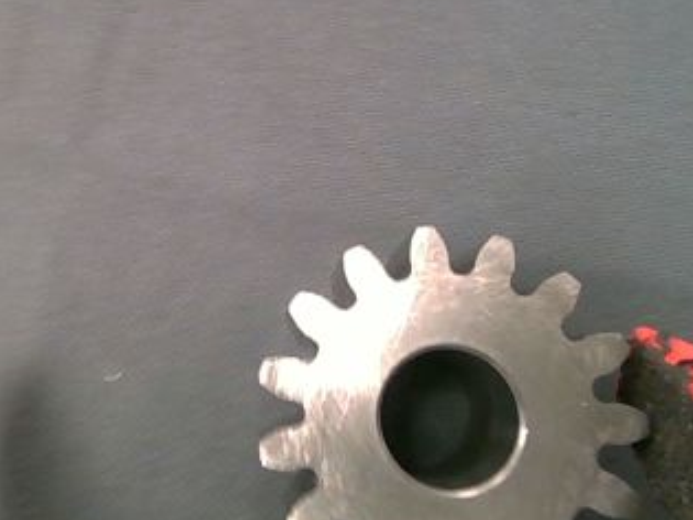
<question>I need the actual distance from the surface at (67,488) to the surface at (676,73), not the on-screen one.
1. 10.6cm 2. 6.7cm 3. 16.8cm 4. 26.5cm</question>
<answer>1</answer>
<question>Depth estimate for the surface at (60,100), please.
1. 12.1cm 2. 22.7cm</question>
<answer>1</answer>
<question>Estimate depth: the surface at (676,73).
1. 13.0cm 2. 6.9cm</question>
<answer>1</answer>
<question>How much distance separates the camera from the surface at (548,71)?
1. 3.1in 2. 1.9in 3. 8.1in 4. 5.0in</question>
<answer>4</answer>
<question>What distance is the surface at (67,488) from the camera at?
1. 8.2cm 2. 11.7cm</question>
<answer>2</answer>
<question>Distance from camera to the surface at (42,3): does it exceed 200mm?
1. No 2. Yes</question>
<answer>1</answer>
